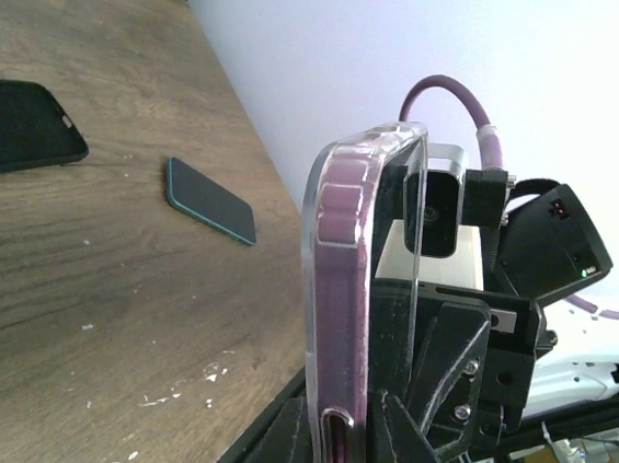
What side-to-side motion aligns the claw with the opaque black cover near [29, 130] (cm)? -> Should be 26.4 centimeters to the left.
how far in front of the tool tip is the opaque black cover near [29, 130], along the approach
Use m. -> The opaque black cover near [29, 130]: 0.303 meters.
